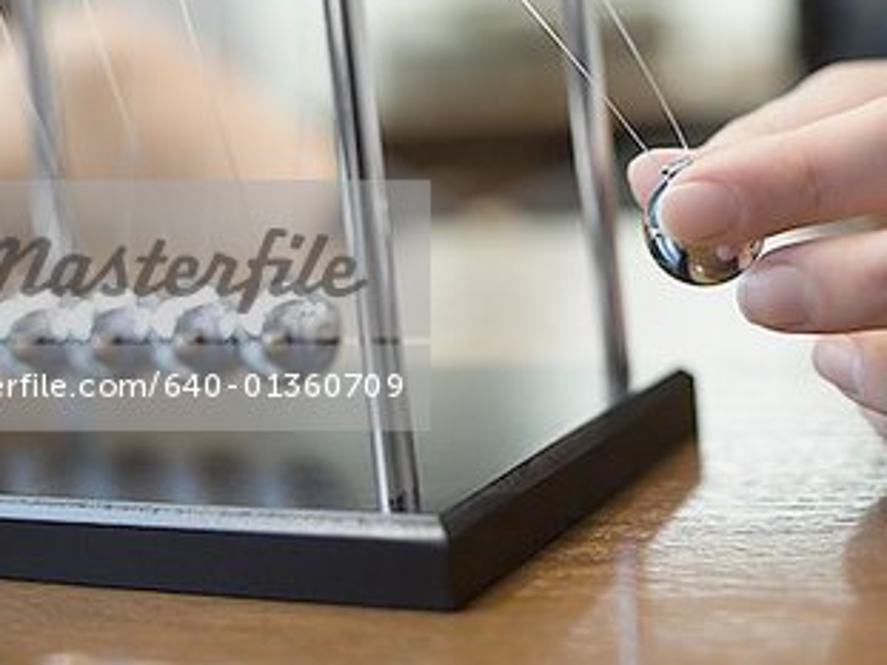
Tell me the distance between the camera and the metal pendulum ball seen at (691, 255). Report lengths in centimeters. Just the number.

51

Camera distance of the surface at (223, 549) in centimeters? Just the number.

50

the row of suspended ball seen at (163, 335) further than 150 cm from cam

nope

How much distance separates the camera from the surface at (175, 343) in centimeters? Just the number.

60

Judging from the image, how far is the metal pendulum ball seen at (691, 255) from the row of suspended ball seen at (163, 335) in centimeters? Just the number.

14

